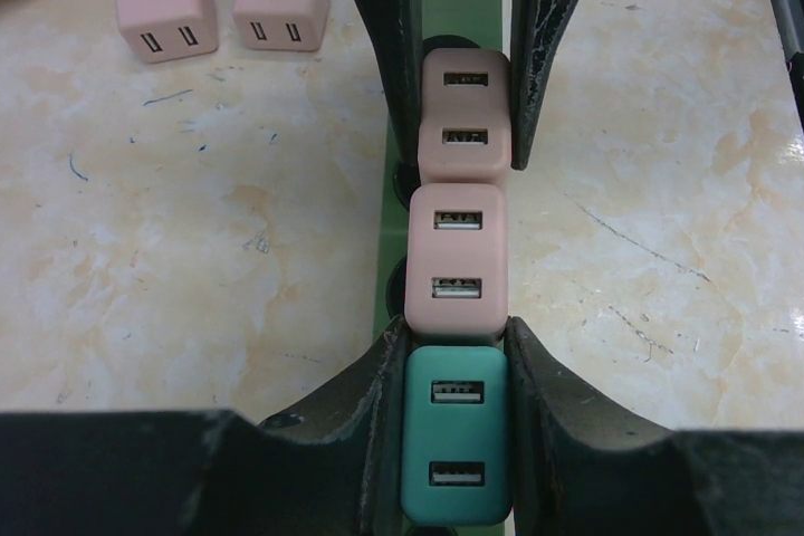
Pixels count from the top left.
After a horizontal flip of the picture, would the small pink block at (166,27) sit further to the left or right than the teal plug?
right
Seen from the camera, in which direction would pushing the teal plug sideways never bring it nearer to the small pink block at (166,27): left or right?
right
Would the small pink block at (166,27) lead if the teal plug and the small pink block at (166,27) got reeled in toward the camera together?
no
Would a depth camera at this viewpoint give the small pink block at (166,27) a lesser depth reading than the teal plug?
no
